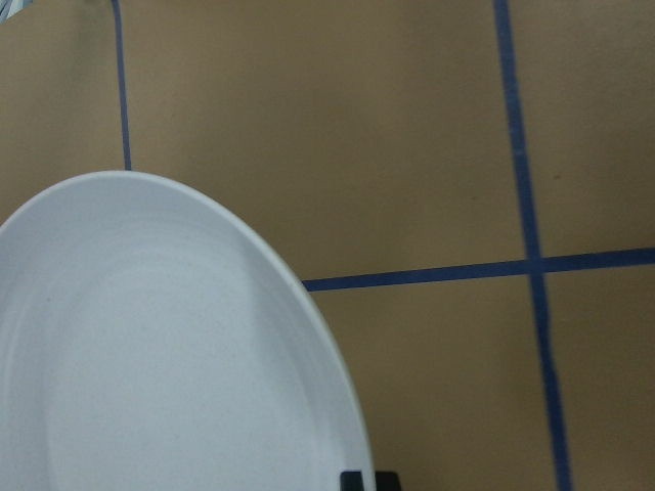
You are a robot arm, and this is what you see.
- Which of these is closer to the viewer: pixel column 615, row 275 or pixel column 422, row 284?
= pixel column 615, row 275
- Find the depth of pixel column 184, row 476. I need it in centimetres. Just the number.
= 18.4
- Estimate depth: pixel column 398, row 152. I need it in centimetres. Just the number.
= 36.9
- what depth is pixel column 184, row 34 at
I need it in centimetres. Just the number.
= 48.2
- Say how far pixel column 398, row 152 is from pixel column 422, row 284. I need it in centimetres. Just the number.
= 10.4
- Does pixel column 411, row 304 lie farther from the camera than pixel column 163, row 251?
= yes
- I'm wondering how far pixel column 163, row 251 is from pixel column 615, row 275. I need it in centimetres. Just the number.
= 27.2
- Report the point-to-point distance between pixel column 184, row 34 and pixel column 184, row 476. I need it in centimetres. Just the number.
= 43.6
